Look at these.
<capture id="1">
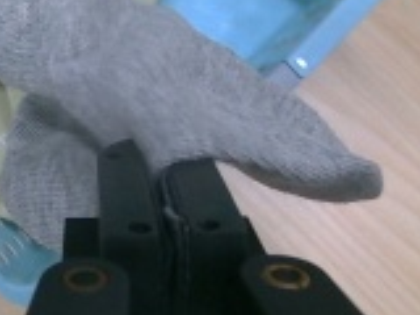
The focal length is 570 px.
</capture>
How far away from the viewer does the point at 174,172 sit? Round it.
Around 10 centimeters.
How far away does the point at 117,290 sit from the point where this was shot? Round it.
7 centimeters from the camera.
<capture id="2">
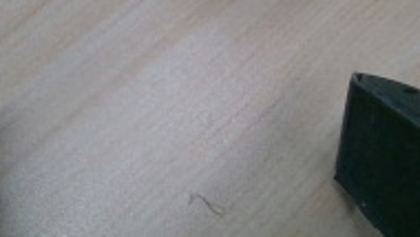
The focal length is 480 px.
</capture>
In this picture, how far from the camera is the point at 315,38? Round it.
Roughly 14 centimeters.
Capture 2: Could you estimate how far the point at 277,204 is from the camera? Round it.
Looks like 12 centimeters.
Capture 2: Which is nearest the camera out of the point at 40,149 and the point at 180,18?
The point at 40,149 is closest.
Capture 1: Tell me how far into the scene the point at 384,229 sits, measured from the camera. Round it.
It's roughly 33 centimeters from the lens.
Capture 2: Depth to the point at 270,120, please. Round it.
It's roughly 13 centimeters from the lens.
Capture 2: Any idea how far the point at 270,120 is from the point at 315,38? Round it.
It's about 3 centimeters.
